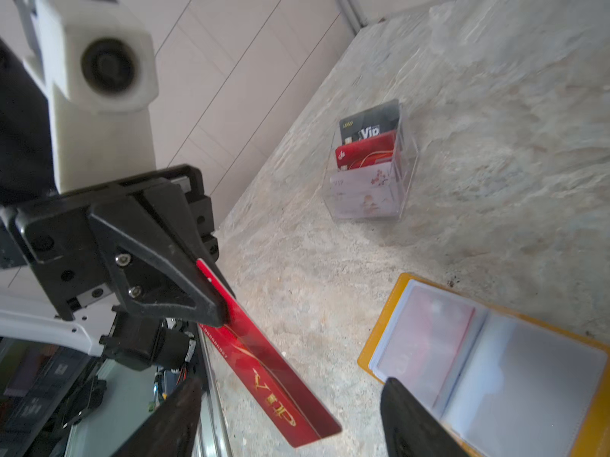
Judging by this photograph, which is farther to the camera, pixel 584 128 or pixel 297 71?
pixel 297 71

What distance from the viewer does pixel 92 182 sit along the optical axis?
131 millimetres

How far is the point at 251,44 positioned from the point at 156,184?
613mm

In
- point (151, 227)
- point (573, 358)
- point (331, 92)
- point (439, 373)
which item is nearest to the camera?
point (151, 227)

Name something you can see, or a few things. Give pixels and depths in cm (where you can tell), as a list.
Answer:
- clear acrylic box (368, 178)
- red credit card (269, 368): 10.8 cm

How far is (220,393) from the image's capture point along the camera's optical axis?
1.223 feet

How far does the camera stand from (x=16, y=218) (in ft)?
0.35

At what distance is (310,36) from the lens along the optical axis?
2.216ft

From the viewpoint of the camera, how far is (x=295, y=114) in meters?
0.73

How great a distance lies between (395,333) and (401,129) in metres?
0.22

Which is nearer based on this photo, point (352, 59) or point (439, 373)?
point (439, 373)

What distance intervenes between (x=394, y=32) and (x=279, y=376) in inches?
25.18

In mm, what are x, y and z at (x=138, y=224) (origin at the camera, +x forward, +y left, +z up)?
(117, 80, 2)

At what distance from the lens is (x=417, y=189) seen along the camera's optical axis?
0.33m

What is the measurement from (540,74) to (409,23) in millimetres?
312

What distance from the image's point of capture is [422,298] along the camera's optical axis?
254 millimetres

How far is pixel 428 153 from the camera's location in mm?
351

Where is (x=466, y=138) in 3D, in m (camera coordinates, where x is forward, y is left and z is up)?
(0.327, -0.189, 0.098)
